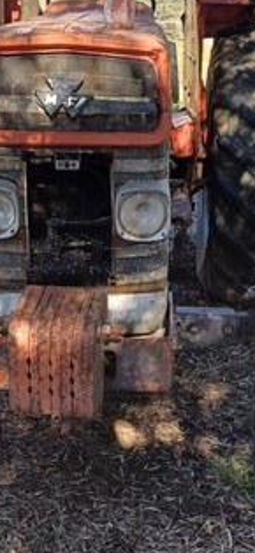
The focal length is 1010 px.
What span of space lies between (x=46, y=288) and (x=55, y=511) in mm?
777

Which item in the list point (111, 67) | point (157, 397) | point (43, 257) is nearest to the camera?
point (111, 67)

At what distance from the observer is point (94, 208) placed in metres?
3.60

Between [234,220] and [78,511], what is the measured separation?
1601 mm

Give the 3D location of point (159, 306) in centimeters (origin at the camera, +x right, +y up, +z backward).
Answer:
(10, -10, -331)

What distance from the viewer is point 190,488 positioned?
3.54 metres

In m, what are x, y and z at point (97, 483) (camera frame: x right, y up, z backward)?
(-0.11, -0.73, -3.57)

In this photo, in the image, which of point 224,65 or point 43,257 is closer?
point 43,257

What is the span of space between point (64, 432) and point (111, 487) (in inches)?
16.1

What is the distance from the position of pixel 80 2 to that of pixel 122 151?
1.98 m

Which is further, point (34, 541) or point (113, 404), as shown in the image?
point (113, 404)

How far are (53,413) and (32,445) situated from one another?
88cm

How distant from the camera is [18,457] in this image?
12.2ft

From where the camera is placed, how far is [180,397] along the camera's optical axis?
4262 mm

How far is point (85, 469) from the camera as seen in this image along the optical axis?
3.66 m

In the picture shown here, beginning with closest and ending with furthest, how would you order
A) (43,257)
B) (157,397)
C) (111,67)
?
(111,67)
(43,257)
(157,397)

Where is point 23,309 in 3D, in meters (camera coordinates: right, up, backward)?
(-0.31, -0.10, -3.01)

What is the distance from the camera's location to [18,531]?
10.7ft

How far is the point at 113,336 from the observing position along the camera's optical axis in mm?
3188

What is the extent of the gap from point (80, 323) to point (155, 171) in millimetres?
559

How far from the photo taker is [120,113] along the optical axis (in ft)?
9.80

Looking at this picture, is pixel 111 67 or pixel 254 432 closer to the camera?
pixel 111 67

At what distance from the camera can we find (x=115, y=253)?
324 centimetres
